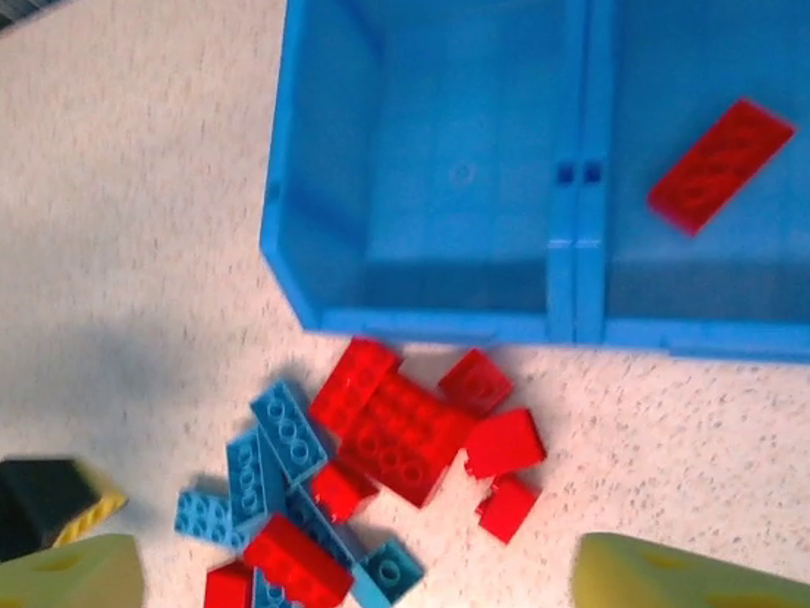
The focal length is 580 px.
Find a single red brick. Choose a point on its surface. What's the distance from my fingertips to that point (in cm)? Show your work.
Where the fingertips would meet: at (357, 561), depth ≈ 9.3 cm
Single red brick: at (721, 163), depth ≈ 29.2 cm
Ahead = object depth - fingertip depth = 29.2 - 9.3 = 19.9 cm
Right of the fingertips ≈ 19.0 cm
Down from the fingertips ≈ -12.9 cm
Distance = √(ahead² + right² + down²) = √(19.9² + 19.0² + (-12.9)²) = 30.4 cm
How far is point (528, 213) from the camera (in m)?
0.347
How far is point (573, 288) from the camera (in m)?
0.254
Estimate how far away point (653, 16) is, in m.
0.332
